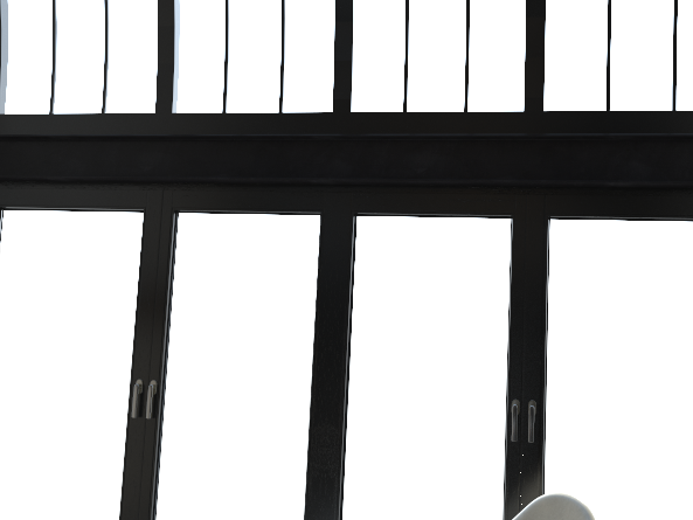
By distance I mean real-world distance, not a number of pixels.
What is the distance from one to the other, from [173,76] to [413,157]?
4.73 feet

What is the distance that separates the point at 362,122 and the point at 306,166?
1.25 feet

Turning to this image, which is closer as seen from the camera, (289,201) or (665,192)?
(665,192)

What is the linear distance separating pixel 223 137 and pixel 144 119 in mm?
518

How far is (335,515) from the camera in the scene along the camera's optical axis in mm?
5282

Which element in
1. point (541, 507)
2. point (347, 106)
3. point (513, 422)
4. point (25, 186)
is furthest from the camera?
point (25, 186)

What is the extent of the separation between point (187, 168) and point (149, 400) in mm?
1258

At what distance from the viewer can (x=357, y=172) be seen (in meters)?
5.43

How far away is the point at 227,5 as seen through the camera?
223 inches

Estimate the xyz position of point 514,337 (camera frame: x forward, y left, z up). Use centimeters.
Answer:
(520, -84, -38)

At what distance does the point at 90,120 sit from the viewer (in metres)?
5.82

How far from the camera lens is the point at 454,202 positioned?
534 centimetres

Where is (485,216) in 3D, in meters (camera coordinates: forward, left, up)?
(5.32, -0.72, 0.22)

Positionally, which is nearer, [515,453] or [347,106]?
[515,453]

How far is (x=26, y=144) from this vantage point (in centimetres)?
586

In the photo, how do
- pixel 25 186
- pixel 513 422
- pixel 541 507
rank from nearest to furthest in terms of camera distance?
pixel 541 507 < pixel 513 422 < pixel 25 186

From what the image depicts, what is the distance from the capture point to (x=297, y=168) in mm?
5499

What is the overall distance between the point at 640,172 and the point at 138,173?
2.67m

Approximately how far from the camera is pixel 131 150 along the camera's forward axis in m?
5.72

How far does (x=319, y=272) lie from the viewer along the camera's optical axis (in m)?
5.45

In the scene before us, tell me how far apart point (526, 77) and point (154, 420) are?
266cm

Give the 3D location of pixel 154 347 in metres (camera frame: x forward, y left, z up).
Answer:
(5.59, 1.03, -0.47)

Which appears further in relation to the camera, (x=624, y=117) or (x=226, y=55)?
(x=226, y=55)
